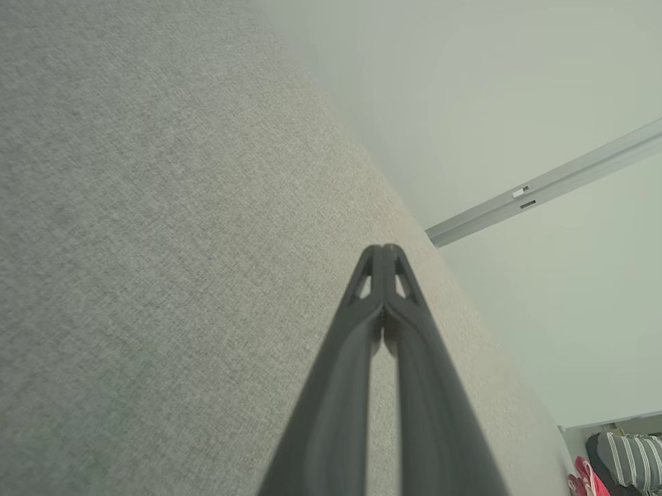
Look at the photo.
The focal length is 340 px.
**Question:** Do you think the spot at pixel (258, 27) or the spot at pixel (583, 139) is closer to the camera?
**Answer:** spot at pixel (258, 27)

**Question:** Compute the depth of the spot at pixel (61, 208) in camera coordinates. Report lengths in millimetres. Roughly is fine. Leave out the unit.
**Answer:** 139

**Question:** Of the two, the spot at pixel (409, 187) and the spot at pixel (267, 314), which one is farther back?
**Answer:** spot at pixel (409, 187)

